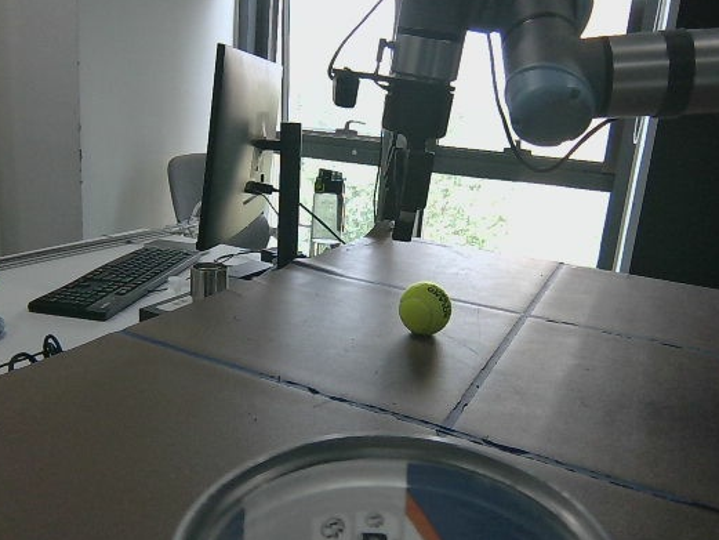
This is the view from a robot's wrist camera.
3D dist pixel (224, 392) to pixel (72, 525) (centimetres) = 22
depth at pixel (72, 525) (centimetres) = 42
pixel (37, 506) z distance from camera (centimetres) = 43
